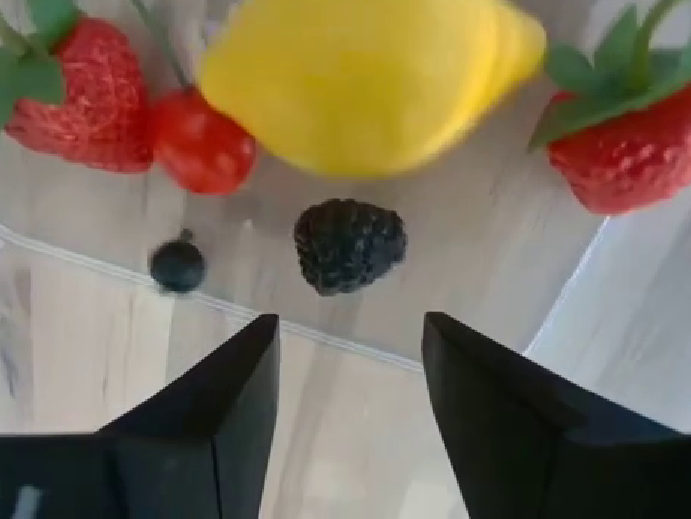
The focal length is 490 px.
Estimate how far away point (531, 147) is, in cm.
12.3
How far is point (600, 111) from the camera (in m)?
0.104
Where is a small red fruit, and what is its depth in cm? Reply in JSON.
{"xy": [206, 141], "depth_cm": 11.4}
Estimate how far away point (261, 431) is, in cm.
8.4
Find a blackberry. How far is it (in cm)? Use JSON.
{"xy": [348, 245], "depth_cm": 12.2}
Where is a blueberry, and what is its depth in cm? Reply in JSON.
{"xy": [179, 264], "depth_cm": 14.0}
